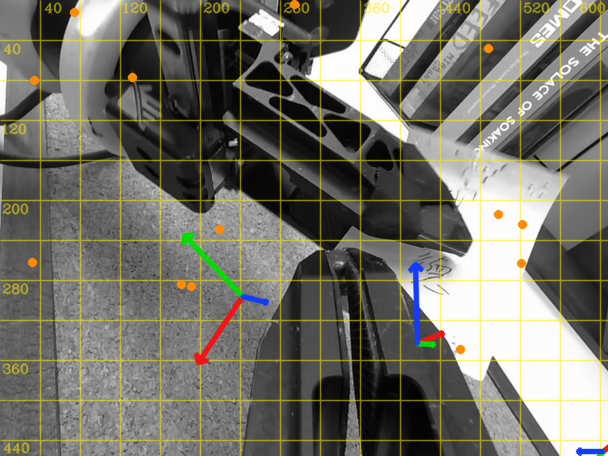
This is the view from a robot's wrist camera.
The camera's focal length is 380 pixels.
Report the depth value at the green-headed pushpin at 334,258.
~0.091 meters

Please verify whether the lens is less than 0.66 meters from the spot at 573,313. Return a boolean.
true

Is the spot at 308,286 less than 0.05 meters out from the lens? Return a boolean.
false

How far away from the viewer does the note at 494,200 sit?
~0.126 meters

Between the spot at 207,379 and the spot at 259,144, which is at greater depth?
the spot at 207,379

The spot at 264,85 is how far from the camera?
~0.111 meters

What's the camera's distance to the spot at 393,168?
~0.108 meters

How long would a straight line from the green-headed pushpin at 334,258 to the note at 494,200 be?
~0.070 meters

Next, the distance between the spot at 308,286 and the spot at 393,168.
~0.050 meters

